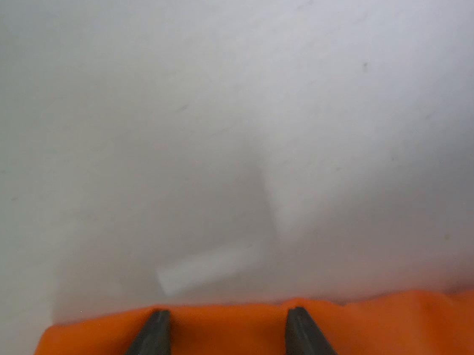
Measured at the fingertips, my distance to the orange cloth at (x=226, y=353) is 0.009 m.
